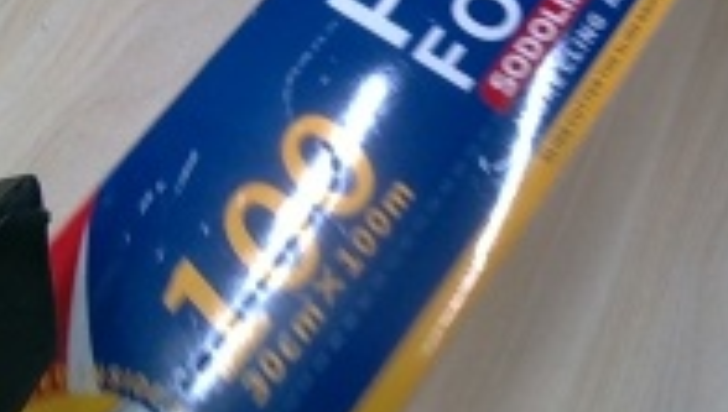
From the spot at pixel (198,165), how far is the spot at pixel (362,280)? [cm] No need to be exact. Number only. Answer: 3
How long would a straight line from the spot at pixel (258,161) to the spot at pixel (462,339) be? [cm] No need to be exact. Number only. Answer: 11
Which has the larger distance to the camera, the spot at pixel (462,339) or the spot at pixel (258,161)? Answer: spot at pixel (462,339)
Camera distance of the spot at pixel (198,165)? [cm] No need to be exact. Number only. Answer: 12
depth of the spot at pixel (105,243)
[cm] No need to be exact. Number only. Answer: 11
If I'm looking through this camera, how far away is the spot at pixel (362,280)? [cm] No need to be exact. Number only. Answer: 12
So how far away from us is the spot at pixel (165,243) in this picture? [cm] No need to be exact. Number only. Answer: 12
